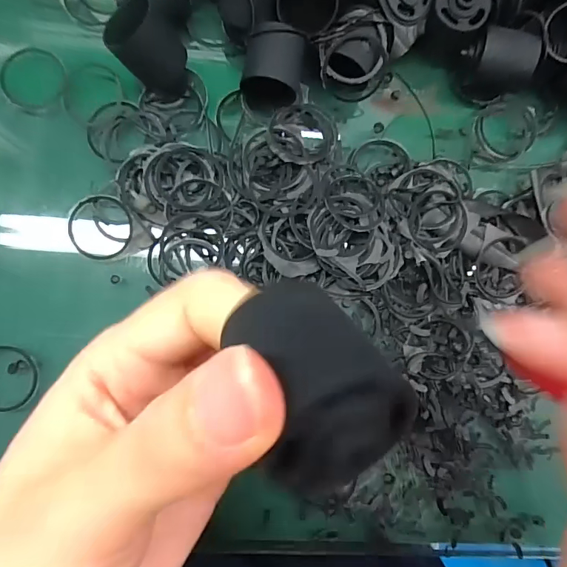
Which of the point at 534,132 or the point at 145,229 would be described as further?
the point at 534,132

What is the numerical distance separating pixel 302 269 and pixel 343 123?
0.091 meters

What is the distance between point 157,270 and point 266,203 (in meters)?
0.069

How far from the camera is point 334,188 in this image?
22.7 centimetres

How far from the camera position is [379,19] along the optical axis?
0.212m

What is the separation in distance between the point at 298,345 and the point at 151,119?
149 mm

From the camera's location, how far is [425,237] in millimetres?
229

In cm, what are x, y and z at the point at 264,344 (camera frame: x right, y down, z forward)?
(-1.0, 3.4, 23.0)

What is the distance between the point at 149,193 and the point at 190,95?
0.204 feet

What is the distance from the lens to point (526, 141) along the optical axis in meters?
0.247

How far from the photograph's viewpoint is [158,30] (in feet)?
0.664

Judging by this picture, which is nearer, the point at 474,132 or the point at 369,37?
the point at 369,37

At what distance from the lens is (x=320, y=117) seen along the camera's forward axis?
0.779 ft

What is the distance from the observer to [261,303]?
0.227m

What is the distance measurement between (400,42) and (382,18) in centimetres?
1.5

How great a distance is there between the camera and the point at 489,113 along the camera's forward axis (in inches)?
9.69

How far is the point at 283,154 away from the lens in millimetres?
223

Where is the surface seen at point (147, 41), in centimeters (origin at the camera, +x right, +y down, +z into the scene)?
(-6.5, -11.6, 19.8)

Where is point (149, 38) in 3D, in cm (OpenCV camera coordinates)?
(-6.4, -11.7, 19.9)

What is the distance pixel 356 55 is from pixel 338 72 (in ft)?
0.039
